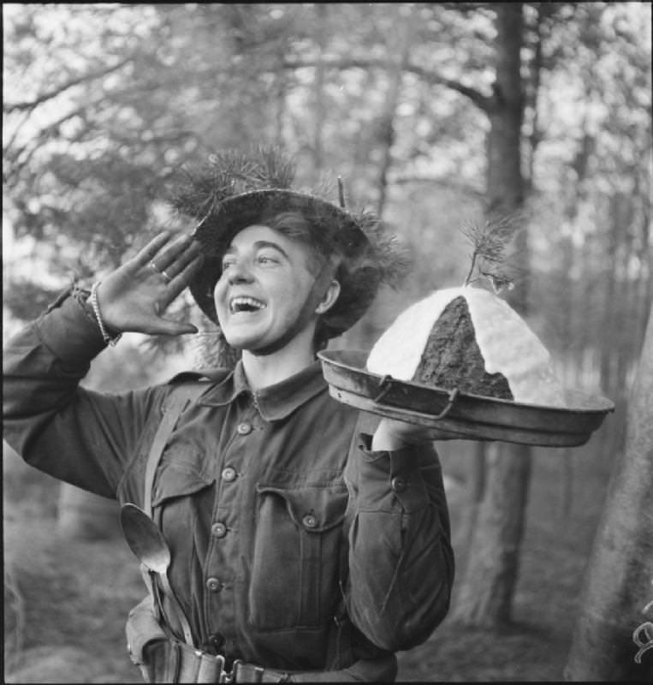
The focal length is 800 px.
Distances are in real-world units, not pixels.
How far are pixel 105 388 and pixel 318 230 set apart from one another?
504 cm

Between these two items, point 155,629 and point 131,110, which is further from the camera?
point 131,110

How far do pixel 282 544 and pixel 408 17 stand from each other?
13.0 feet

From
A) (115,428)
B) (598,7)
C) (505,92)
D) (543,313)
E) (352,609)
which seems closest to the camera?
(352,609)

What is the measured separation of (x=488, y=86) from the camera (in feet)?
19.6

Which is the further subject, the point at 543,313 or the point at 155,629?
the point at 543,313

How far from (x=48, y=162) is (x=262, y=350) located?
2.23 metres

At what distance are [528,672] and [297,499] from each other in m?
3.62

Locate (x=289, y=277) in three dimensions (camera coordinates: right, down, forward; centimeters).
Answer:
(-12, -21, 263)

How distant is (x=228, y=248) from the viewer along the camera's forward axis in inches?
109

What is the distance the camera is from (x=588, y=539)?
9.30 meters

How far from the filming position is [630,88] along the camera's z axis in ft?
16.7

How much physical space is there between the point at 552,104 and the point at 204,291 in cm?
453

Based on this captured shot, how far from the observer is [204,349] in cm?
323

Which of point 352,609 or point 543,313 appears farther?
point 543,313

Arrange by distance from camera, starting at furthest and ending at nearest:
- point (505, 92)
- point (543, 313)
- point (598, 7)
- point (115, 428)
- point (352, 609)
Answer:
point (543, 313) > point (505, 92) > point (598, 7) > point (115, 428) > point (352, 609)

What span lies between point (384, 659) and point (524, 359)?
3.53 ft

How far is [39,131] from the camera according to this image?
432 cm

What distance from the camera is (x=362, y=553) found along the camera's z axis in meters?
2.09

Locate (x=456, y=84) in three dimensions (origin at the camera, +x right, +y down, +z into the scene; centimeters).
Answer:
(91, -180, 559)

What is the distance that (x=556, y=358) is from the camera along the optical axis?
13.0 m

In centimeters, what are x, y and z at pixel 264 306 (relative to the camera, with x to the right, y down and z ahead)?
(-20, -12, 260)

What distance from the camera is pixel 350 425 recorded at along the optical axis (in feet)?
8.24
